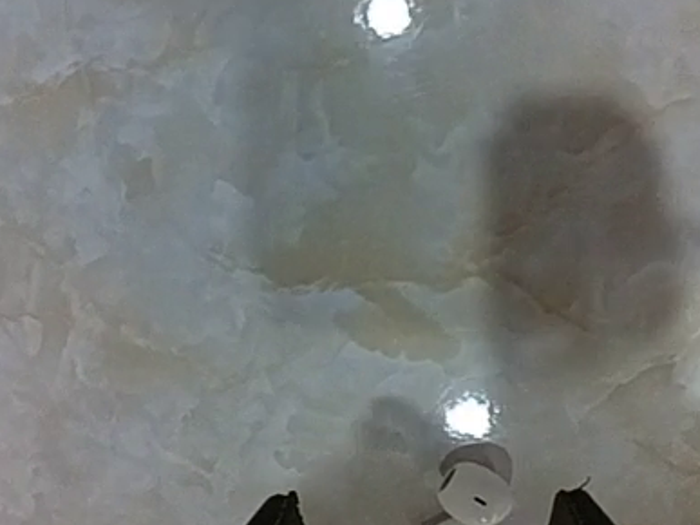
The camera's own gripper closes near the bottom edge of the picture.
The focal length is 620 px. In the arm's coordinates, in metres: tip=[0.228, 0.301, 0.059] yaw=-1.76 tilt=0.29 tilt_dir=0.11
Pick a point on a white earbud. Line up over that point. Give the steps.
White earbud: at (474, 496)
Where the gripper would land: (443, 392)
Error right in the image ≈ 0.008 m
Error up in the image ≈ -0.030 m
Image right, in the arm's axes = (cos(yaw), sin(yaw)) = (cos(-1.76), sin(-1.76)) = (-0.188, -0.982)
Image up, in the arm's axes = (-sin(yaw), cos(yaw)) = (0.982, -0.188)
Move = error right · image right + error up · image up = 0.008 · (-0.188, -0.982) + (-0.030) · (0.982, -0.188) = (-0.031, -0.002) m
Goal = tip + move = (0.228, 0.301) + (-0.031, -0.002) = (0.197, 0.299) m
Distance to move = √((-0.031)² + (-0.002)²) = 0.031 m
Lined up before the move (within 0.02 m)? 0.031 ≥ 0.02, so no
